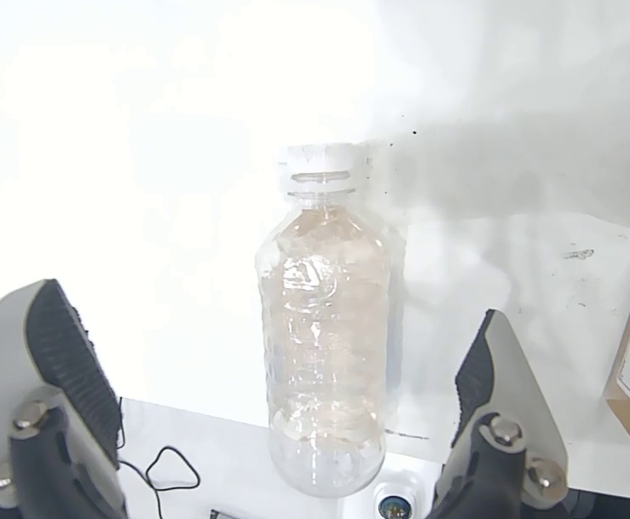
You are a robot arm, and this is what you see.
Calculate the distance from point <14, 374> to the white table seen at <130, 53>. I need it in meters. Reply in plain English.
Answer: The Euclidean distance from point <14, 374> to the white table seen at <130, 53> measures 0.198 m.
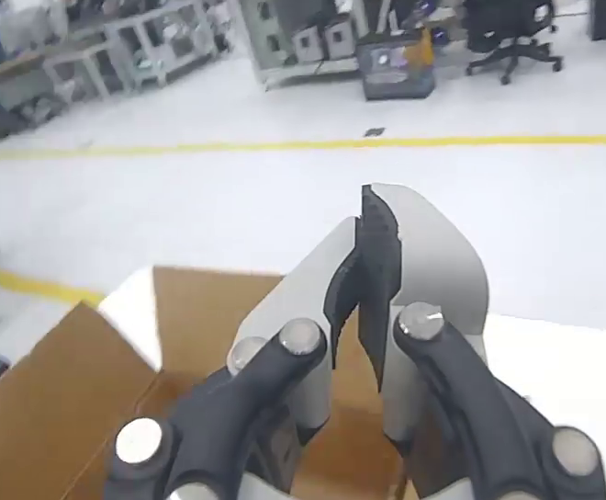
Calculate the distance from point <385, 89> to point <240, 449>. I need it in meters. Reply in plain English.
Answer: The Euclidean distance from point <385, 89> to point <240, 449> measures 3.144 m.
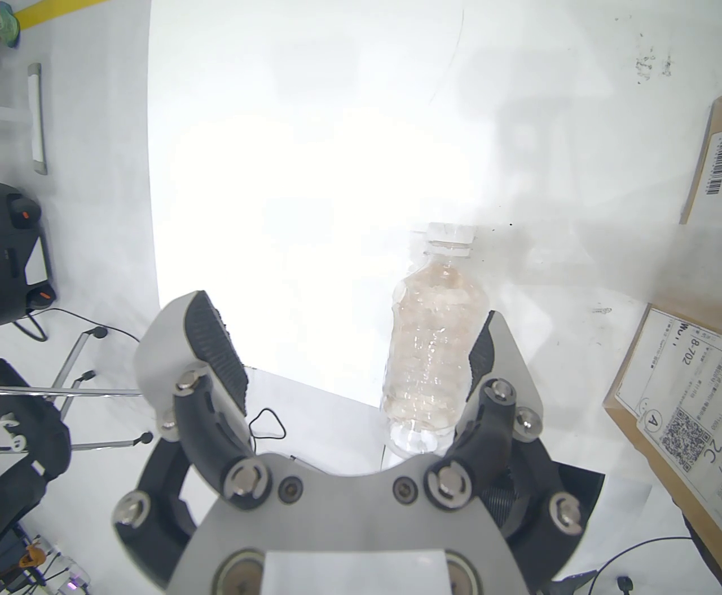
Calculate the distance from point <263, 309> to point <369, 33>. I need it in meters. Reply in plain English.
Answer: The Euclidean distance from point <263, 309> to point <369, 33> measures 0.246 m.
